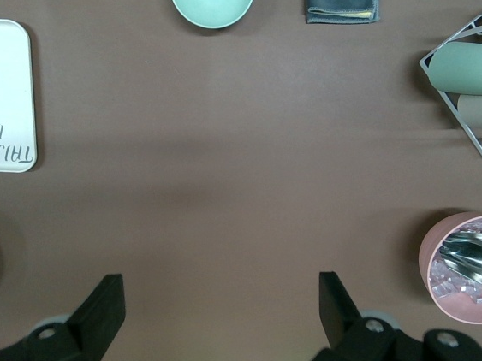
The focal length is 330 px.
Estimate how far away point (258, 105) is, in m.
0.592
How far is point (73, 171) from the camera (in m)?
0.610
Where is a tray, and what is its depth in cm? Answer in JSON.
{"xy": [1, 110], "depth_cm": 58.8}
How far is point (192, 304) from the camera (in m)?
0.656
